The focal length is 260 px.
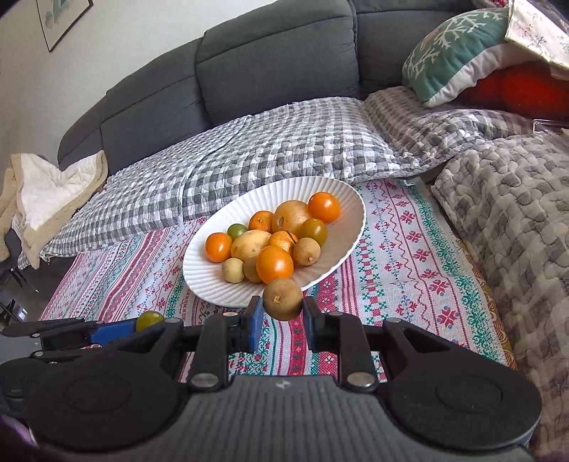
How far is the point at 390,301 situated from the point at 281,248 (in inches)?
4.16

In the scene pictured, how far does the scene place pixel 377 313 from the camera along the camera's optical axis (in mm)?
201

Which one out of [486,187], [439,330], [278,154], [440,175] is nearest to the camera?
[439,330]

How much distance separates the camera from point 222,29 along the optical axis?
0.748 meters

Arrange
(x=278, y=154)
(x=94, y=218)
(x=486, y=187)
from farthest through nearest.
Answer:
(x=94, y=218), (x=278, y=154), (x=486, y=187)

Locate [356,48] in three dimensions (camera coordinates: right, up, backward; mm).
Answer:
(229, 599, -637)

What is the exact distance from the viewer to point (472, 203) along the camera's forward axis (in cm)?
22.8

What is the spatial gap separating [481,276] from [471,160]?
132 mm

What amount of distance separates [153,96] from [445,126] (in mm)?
1060

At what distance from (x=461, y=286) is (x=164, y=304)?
1.067 ft

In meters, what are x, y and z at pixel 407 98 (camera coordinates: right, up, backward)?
(0.295, 0.337, -0.509)

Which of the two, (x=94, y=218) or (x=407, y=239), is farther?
(x=94, y=218)

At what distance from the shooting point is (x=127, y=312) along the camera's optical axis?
1.008 ft

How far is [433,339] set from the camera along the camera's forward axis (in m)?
0.070

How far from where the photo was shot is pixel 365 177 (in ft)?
1.047

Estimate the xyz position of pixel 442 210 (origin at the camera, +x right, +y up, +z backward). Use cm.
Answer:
(18.8, 3.6, -26.9)

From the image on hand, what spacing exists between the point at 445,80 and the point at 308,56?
508 millimetres

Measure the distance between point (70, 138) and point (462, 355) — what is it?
178.5 cm

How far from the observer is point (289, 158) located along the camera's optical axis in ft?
1.290

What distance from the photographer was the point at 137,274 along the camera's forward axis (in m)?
0.383

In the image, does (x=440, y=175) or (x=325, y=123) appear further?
(x=325, y=123)

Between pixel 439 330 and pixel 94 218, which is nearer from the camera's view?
pixel 439 330

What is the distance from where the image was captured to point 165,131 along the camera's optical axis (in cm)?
90.6
